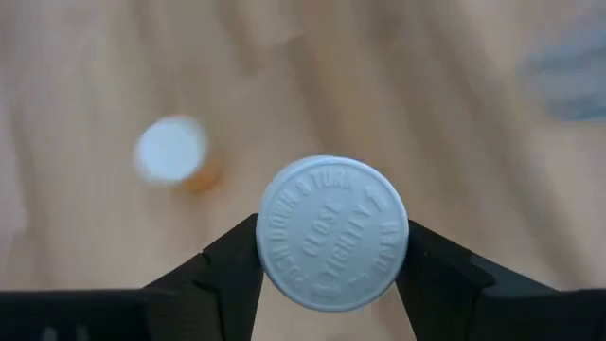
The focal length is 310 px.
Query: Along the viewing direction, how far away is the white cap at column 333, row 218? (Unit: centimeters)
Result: Approximately 8.6 cm.
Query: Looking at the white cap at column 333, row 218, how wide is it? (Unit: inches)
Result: Approximately 1.7 in.
